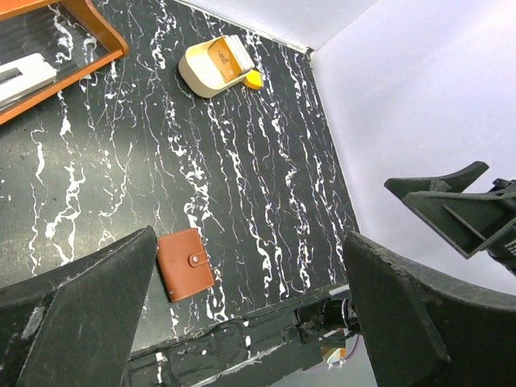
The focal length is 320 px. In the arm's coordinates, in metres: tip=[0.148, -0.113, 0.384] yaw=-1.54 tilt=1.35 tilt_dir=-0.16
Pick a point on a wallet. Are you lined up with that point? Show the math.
Wallet: at (185, 269)
Spot straight below the gripper: (74, 295)
Gap right in the image: about 0.153 m
Gap up in the image: about 0.049 m
Image right, in the arm's axes = (cos(yaw), sin(yaw)) = (cos(-1.54), sin(-1.54)) = (0.031, -1.000)
Image up, in the arm's axes = (-sin(yaw), cos(yaw)) = (1.000, 0.031)
Move = gap right * image right + gap up * image up = 0.153 * (0.031, -1.000) + 0.049 * (1.000, 0.031) = (0.054, -0.151) m
Target = tip + move = (0.148, -0.113) + (0.054, -0.151) = (0.202, -0.264) m
Distance to move = sqrt(0.054^2 + (-0.151)^2) = 0.160 m
Lined up (within 0.02 m)? 0.160 >= 0.02, so no
